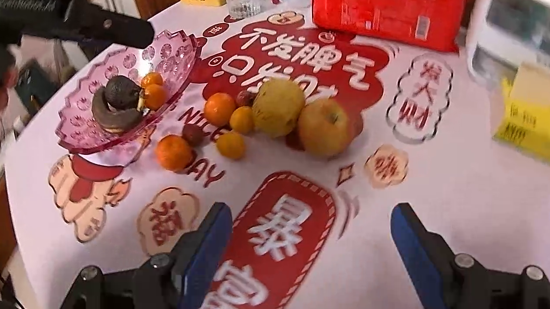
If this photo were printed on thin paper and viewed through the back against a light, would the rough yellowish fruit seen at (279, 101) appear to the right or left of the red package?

right

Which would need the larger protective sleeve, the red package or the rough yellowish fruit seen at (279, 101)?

the red package

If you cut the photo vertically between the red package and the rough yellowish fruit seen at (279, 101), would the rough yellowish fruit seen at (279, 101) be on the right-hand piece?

no

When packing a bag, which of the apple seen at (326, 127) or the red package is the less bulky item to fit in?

the apple

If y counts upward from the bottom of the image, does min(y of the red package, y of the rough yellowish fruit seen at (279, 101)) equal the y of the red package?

no

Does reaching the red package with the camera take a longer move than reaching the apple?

yes

